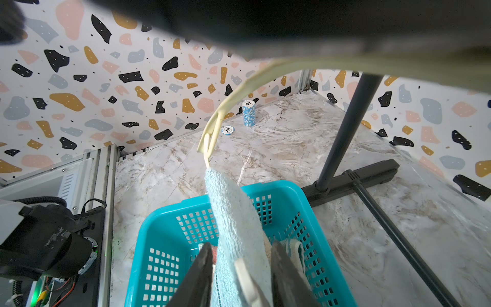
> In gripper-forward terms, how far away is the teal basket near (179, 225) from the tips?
14.9cm
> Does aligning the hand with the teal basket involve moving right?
no
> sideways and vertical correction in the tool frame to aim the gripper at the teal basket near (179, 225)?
left 10.9cm / down 14.9cm
